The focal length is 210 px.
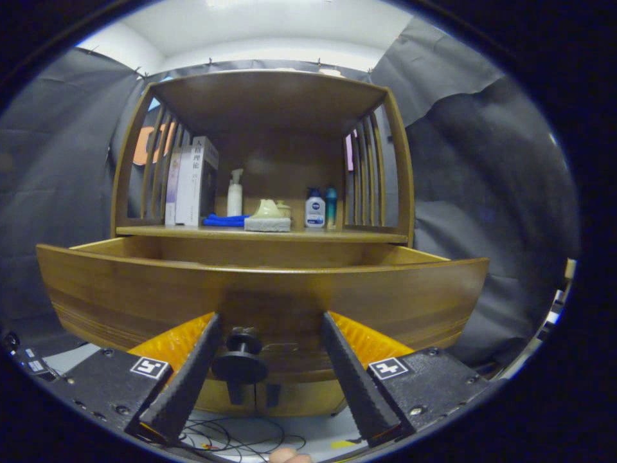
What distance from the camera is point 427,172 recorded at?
855 millimetres

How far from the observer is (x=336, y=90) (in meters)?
0.379

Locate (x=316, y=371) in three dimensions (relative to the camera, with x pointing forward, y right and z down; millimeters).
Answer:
(150, 15, 148)

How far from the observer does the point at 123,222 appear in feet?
0.880

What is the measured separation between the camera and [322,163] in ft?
2.162

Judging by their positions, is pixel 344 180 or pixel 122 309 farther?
pixel 344 180

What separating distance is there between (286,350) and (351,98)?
0.572 metres

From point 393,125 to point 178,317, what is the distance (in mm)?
493

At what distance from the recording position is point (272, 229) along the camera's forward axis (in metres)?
0.303

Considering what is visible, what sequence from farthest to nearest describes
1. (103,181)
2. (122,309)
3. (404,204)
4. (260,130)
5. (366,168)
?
(103,181), (260,130), (366,168), (404,204), (122,309)

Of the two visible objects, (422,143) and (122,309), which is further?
(422,143)

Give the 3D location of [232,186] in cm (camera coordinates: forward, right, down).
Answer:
(56.8, -21.8, -15.3)

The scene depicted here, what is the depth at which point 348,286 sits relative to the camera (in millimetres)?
148

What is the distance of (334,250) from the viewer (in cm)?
40.0

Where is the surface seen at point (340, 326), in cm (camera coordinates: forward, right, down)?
(12.5, 2.4, 7.3)

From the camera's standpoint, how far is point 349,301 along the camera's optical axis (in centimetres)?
15.0

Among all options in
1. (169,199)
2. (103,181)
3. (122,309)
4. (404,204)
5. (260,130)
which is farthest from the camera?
(103,181)

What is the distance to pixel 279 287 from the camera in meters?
0.138

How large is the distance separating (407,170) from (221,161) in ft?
1.805

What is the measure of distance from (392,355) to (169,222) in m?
0.539

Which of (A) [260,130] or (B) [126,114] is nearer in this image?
(A) [260,130]

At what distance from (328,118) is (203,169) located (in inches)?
15.41

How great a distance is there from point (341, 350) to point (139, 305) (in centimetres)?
15.8
